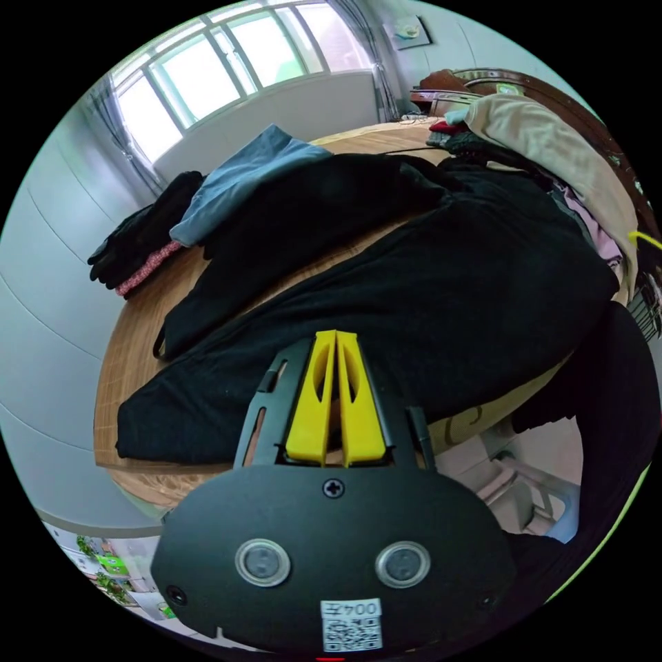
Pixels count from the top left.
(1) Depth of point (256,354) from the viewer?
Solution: Approx. 26.9 cm
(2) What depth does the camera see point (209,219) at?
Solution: Approx. 34.8 cm
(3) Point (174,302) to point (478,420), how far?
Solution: Approx. 78.0 cm
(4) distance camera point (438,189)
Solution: Approx. 30.7 cm
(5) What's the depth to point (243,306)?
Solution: Approx. 36.0 cm
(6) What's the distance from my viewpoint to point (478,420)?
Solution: Approx. 20.3 cm
